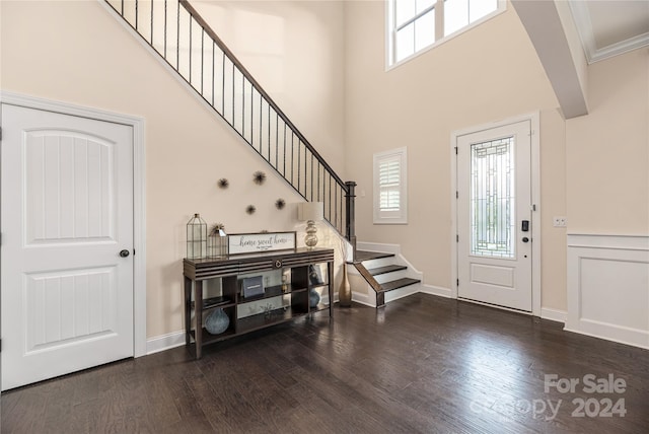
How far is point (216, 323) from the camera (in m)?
2.85
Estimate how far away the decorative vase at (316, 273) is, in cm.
379.7
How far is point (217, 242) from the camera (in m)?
3.07
